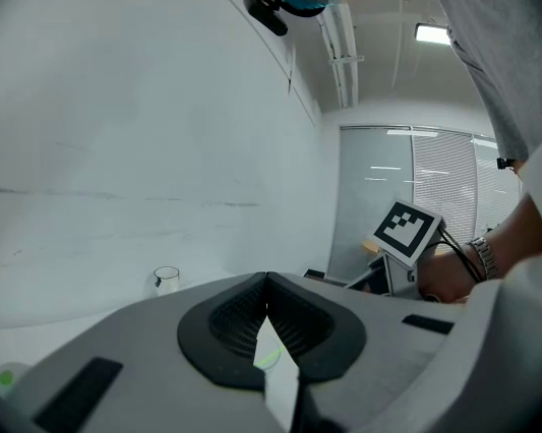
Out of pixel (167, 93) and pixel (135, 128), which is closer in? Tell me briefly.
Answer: Going with pixel (135, 128).
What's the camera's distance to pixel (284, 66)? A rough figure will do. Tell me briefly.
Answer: About 40 inches from the camera.
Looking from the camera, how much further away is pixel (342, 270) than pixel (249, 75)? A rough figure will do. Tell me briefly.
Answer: By about 56 inches.
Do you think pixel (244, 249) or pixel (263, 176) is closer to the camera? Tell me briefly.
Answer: Pixel (244, 249).
